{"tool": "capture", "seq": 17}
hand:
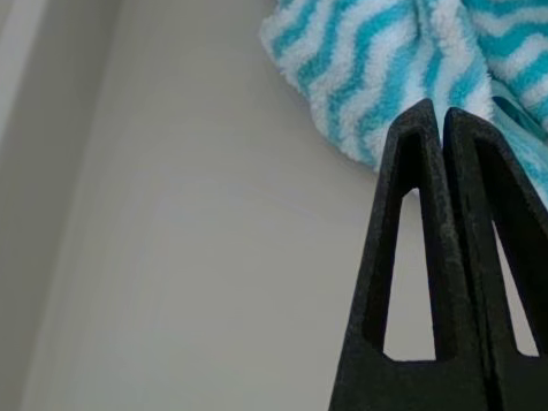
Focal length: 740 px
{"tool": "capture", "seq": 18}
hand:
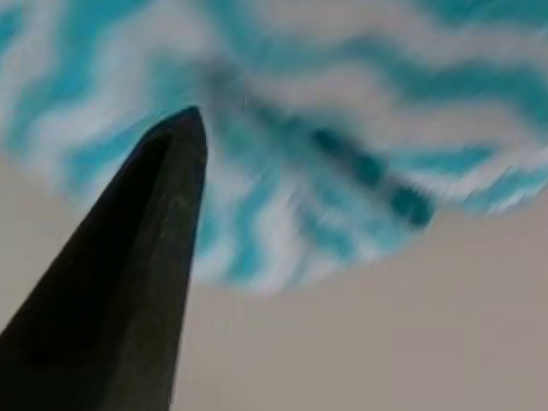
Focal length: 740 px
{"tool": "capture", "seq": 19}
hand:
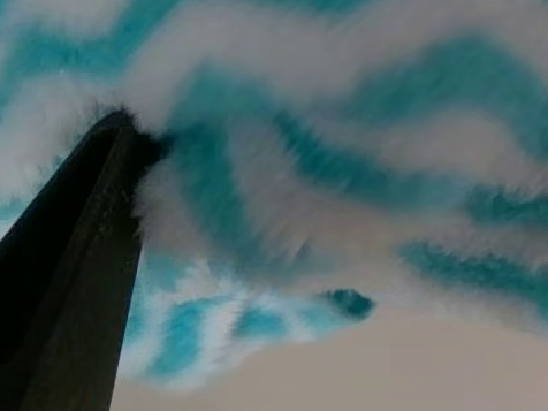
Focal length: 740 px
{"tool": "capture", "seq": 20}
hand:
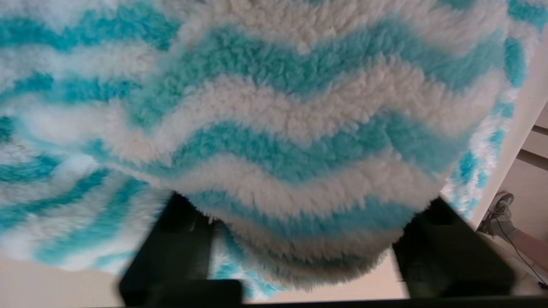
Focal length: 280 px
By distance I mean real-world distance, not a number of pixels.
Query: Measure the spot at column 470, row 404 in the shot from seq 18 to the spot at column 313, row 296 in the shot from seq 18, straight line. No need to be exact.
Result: 3in
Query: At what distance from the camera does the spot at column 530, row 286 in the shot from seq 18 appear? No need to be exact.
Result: 10in
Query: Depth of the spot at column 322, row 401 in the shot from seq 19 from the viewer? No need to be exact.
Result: 9in
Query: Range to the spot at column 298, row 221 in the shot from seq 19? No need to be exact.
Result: 5in
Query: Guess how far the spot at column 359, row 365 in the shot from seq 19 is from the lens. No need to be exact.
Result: 9in
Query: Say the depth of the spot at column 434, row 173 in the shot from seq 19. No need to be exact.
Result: 4in
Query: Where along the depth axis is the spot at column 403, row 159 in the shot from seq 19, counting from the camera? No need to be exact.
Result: 4in
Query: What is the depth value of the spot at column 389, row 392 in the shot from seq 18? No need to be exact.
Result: 10in
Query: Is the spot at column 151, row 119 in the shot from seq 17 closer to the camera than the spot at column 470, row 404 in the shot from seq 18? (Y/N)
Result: N
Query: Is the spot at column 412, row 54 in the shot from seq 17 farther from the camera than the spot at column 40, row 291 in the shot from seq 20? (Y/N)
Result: Y
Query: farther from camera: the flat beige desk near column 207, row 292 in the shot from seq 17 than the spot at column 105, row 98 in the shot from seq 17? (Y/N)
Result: N
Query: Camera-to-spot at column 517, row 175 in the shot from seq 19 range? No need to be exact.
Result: 4in
